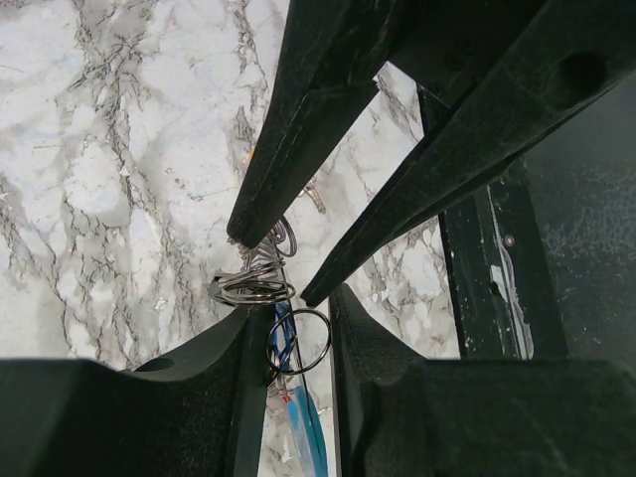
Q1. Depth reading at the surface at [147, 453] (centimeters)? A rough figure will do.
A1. approximately 5 centimeters

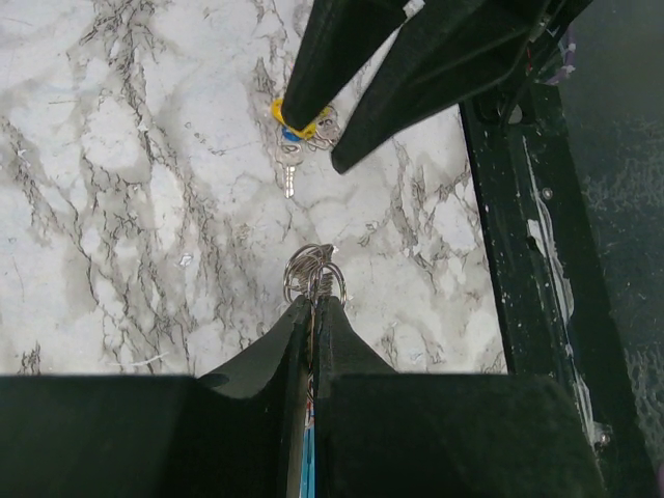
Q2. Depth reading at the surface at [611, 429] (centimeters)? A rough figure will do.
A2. approximately 38 centimeters

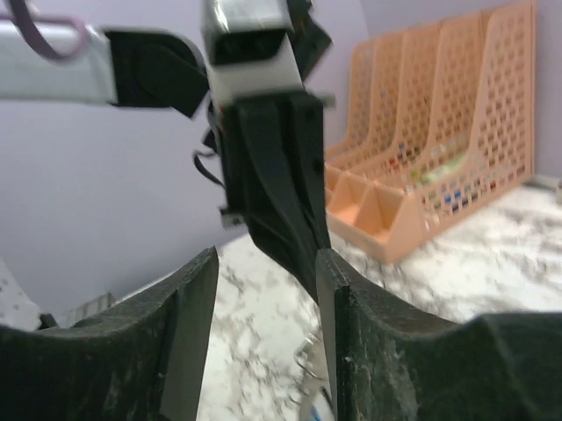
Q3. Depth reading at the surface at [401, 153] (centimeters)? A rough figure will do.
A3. approximately 66 centimeters

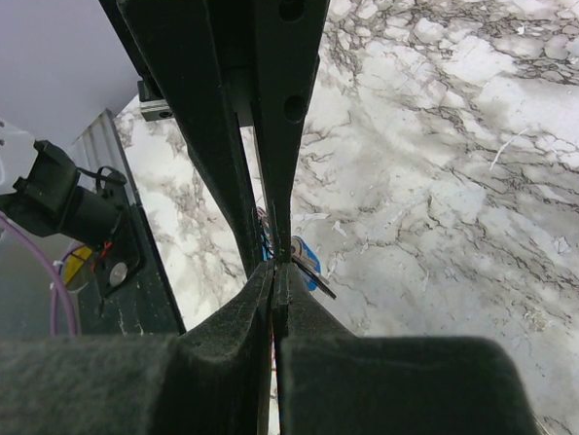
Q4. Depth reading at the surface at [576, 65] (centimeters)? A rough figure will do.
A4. approximately 28 centimeters

